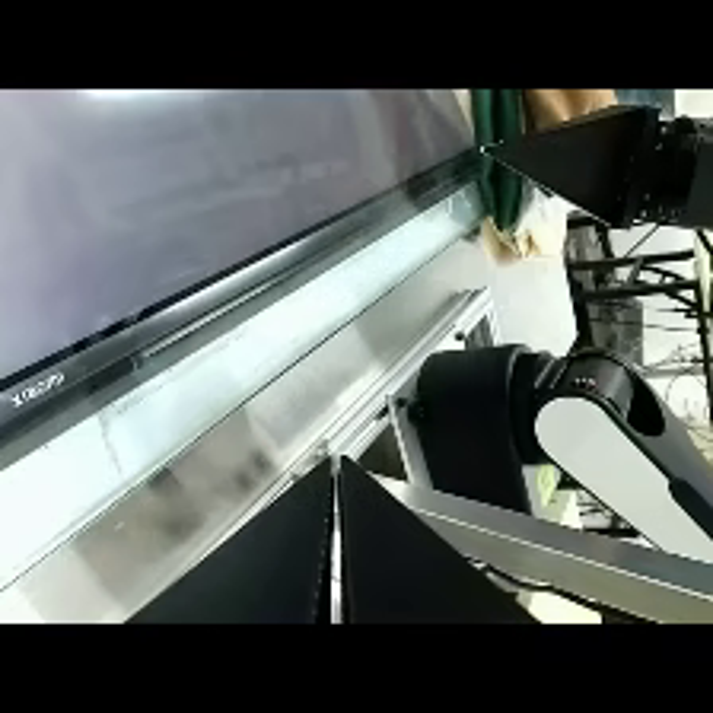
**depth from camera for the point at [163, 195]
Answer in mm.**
384 millimetres

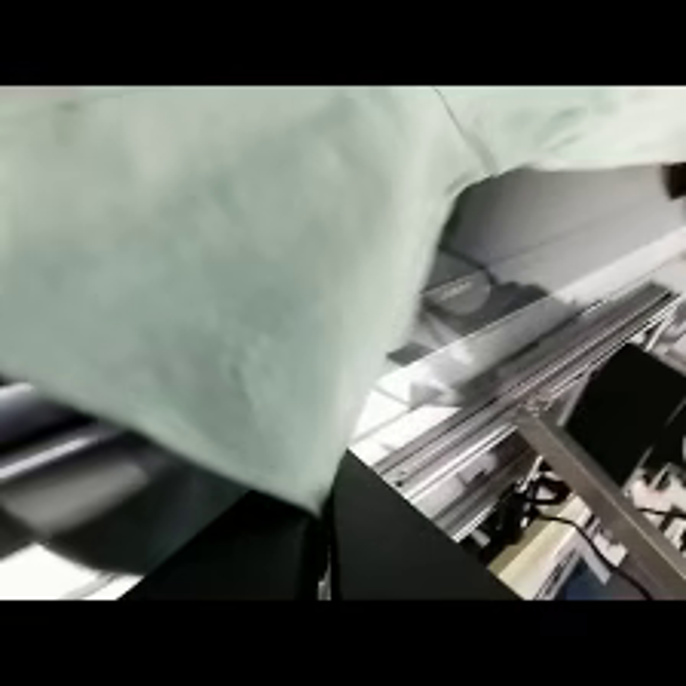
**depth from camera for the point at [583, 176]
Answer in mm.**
411 millimetres

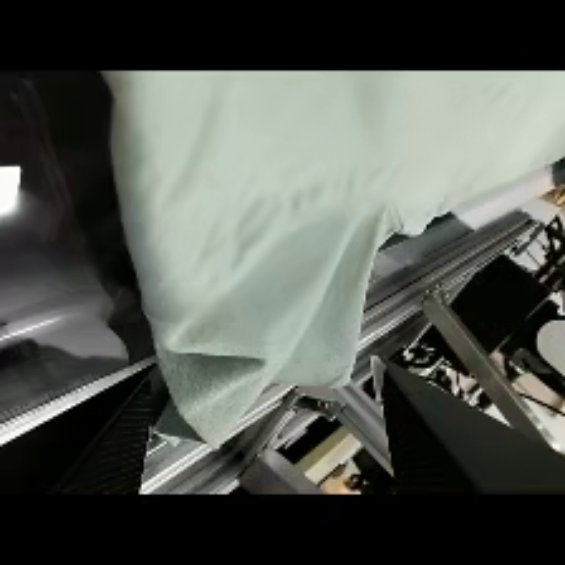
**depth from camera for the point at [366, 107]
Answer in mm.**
225 millimetres

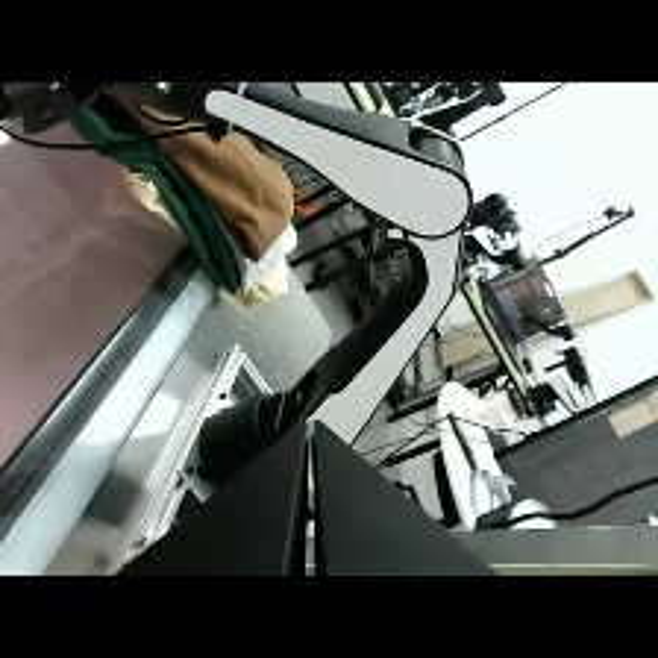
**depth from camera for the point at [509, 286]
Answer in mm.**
3017 millimetres

